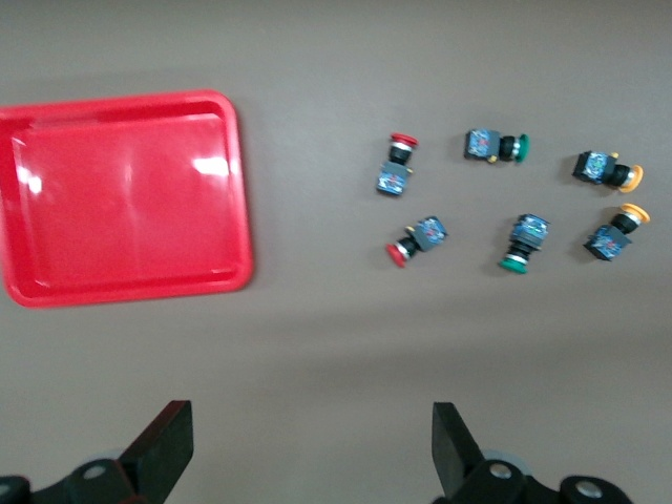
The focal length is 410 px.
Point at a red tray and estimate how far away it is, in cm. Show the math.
Location: (122, 189)
Edges: (112, 99), (130, 300)
Span in pixels = √((130 − 112)² + (300 − 99)²) = 202 px
Actual span ≈ 26.3 cm
Distance = focal length × actual span ÷ span in pixels = 410 × 26.3 ÷ 202 = 53.4 cm
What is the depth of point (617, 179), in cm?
54.6
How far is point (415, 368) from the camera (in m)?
0.591
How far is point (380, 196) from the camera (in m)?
0.566
